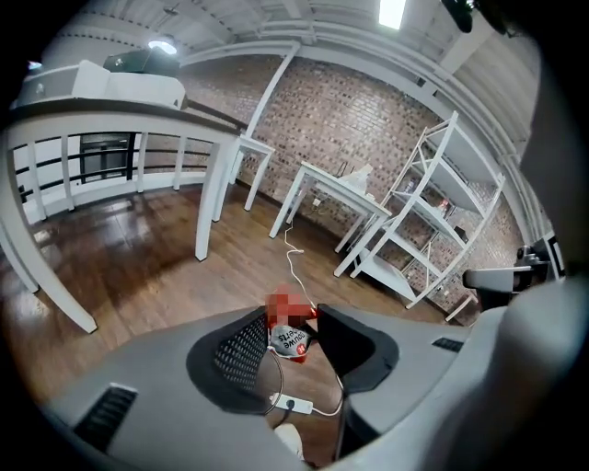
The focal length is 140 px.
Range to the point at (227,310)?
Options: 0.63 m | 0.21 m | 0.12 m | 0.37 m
0.63 m
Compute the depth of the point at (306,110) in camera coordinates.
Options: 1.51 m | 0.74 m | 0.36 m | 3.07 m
1.51 m
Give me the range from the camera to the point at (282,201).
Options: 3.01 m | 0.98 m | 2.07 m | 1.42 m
2.07 m
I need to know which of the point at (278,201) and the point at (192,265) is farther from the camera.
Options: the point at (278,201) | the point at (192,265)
the point at (278,201)
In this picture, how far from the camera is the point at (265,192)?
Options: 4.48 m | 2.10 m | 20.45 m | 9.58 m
2.10 m
